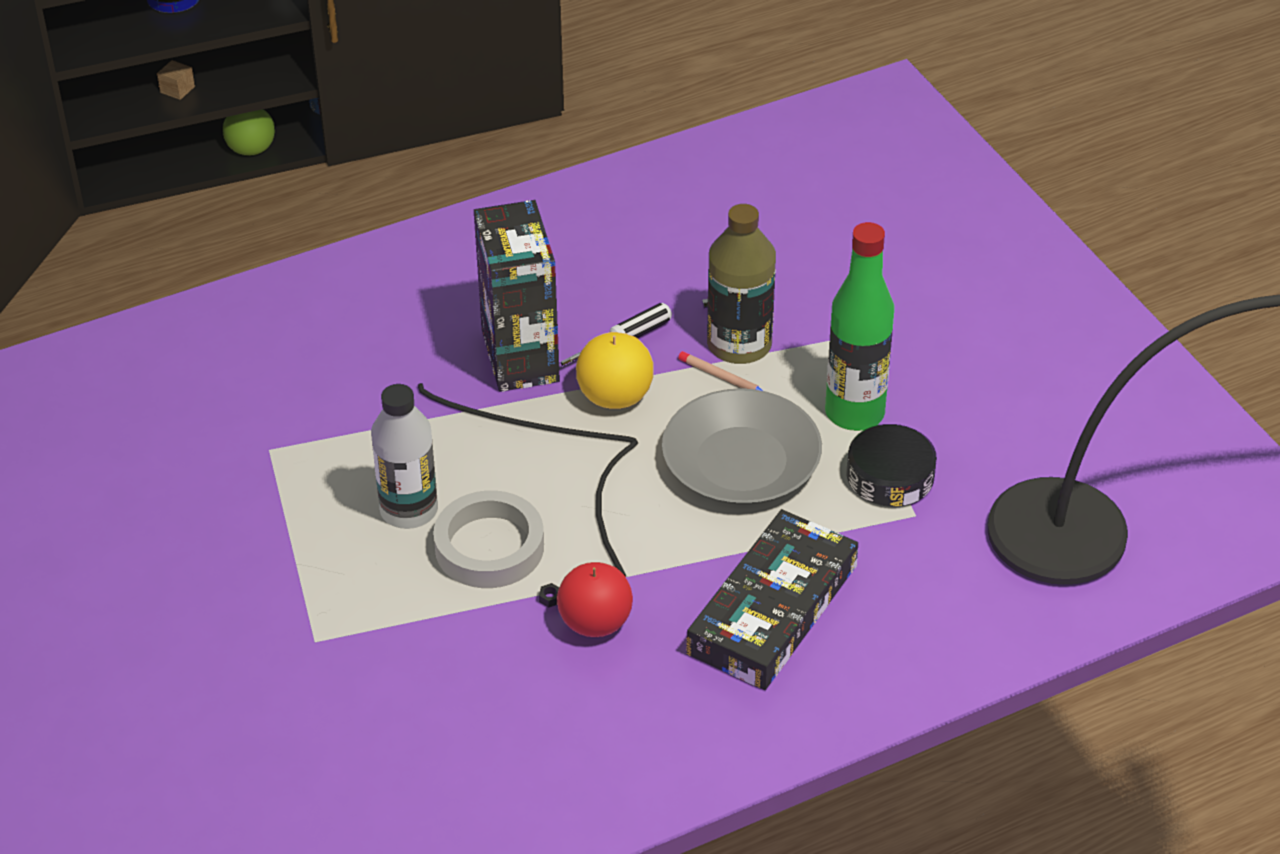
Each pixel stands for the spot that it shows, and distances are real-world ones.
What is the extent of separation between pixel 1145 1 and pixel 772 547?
246.7 cm

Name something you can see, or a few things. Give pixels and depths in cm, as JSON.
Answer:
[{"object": "bottle", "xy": [404, 460], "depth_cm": 231.7}, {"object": "pen", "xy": [717, 371], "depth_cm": 252.1}]

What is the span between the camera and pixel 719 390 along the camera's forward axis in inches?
98.96

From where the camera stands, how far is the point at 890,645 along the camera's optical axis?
7.476 feet

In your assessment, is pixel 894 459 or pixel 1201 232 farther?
pixel 1201 232

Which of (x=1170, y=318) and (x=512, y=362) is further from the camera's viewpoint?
(x=1170, y=318)

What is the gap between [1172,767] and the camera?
3286 millimetres

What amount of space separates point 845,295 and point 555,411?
1.059 feet

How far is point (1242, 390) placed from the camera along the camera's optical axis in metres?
3.784

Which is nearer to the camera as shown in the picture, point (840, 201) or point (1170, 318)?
point (840, 201)

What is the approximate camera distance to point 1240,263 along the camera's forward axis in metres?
3.987

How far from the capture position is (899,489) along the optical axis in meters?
2.378

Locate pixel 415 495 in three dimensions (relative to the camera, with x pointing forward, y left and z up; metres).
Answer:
(2.353, 0.210, -0.064)

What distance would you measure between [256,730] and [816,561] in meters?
0.528

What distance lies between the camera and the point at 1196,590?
2.323 metres

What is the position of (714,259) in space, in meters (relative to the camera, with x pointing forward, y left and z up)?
(2.467, -0.073, 0.165)

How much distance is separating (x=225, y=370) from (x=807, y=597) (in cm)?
66.4

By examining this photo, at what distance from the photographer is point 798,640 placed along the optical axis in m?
2.271
